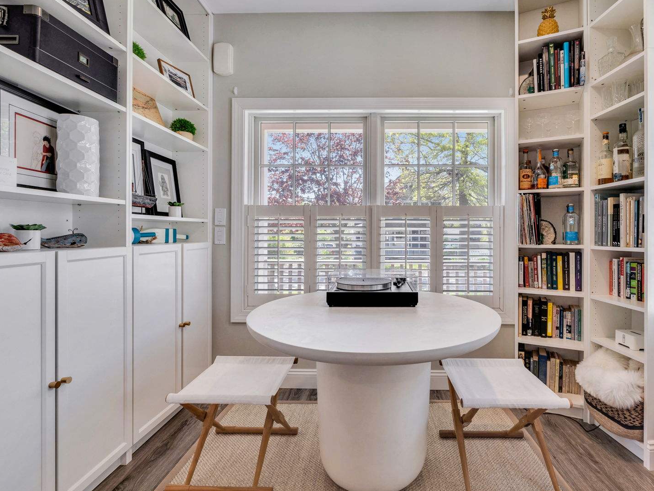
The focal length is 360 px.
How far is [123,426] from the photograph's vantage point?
185 cm

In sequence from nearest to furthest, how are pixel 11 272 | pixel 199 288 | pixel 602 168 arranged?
pixel 11 272, pixel 602 168, pixel 199 288

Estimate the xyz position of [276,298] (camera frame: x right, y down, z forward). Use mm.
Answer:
(-333, 367, 2695)

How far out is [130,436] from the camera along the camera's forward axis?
190cm

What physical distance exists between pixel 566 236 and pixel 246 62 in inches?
98.6

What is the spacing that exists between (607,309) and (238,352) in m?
2.42

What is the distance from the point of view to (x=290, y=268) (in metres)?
2.68

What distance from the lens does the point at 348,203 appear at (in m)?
2.64

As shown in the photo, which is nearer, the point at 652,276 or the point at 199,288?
the point at 652,276

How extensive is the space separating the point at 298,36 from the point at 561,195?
7.05ft

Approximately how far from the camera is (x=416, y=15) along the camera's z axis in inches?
95.1

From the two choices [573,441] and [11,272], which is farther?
[573,441]

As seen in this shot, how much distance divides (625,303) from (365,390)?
1437 mm

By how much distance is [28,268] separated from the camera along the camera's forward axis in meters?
1.36

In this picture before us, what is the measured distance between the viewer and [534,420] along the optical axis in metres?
1.42

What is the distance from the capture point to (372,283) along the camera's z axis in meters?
1.68

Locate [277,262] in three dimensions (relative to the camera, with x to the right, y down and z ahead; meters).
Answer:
(-0.33, 0.11, 2.69)

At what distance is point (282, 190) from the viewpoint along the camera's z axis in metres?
2.76

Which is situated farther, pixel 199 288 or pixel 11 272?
pixel 199 288

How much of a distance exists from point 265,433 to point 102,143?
4.92ft

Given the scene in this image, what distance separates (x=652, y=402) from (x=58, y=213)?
9.38ft

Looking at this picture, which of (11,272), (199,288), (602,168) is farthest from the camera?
(199,288)

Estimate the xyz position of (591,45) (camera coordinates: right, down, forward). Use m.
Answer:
(1.57, -1.19, 1.85)
